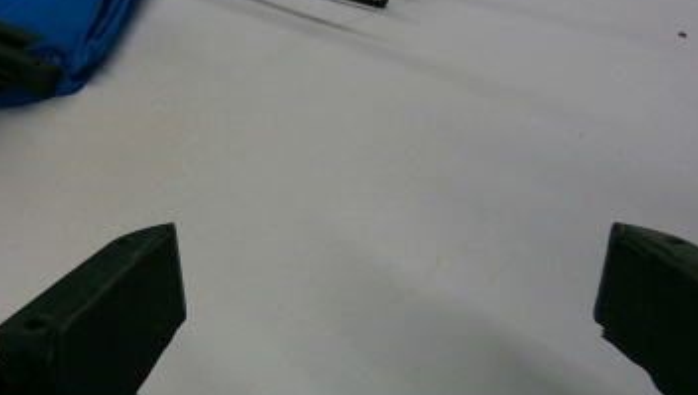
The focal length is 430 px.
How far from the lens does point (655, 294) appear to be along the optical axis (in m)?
0.076

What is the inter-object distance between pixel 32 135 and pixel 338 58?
18.0 centimetres

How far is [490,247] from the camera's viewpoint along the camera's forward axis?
14.9cm

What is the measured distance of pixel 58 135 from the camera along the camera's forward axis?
24.1 centimetres

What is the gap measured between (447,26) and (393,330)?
170 millimetres

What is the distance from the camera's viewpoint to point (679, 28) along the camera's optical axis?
0.651 ft

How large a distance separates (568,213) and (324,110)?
0.117 meters

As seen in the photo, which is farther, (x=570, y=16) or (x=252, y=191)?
(x=570, y=16)

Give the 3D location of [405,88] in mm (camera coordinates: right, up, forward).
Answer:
(27, 53, 210)

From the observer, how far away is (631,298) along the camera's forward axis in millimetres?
81

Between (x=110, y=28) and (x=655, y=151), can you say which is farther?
(x=110, y=28)

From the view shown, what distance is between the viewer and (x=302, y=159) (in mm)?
193

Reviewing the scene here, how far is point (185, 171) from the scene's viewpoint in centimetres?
20.3

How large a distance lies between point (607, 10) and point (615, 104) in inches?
2.72

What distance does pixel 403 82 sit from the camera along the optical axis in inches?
8.37

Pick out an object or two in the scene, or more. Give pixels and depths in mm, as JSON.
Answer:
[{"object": "cloth", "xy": [86, 16], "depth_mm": 294}]

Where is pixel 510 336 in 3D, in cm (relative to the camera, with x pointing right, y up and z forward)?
(4.9, -4.2, 13.0)

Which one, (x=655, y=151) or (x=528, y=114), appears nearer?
(x=655, y=151)
